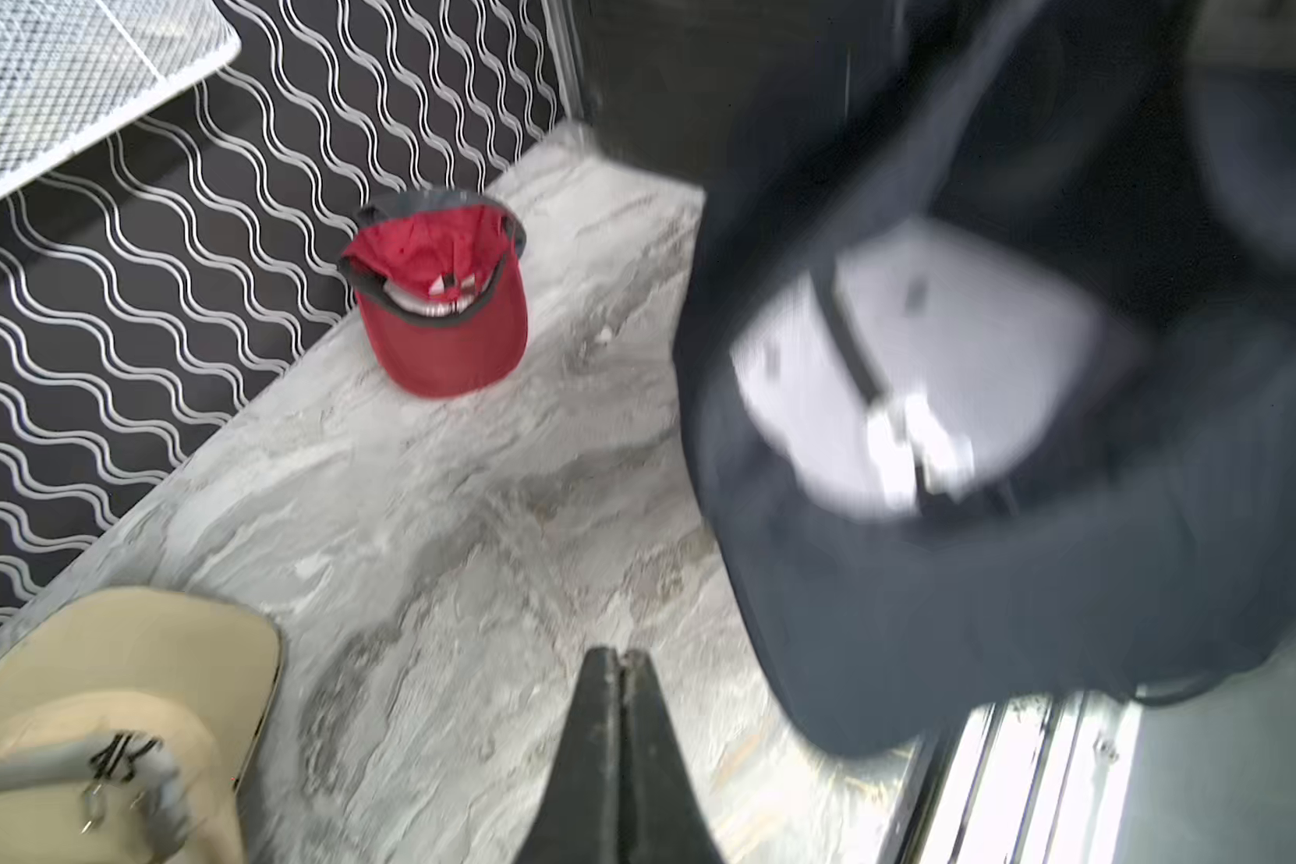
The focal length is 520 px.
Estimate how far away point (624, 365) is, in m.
0.56
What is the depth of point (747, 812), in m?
0.35
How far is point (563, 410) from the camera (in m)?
0.54
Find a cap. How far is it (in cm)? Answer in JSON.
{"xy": [428, 262], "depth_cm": 60.8}
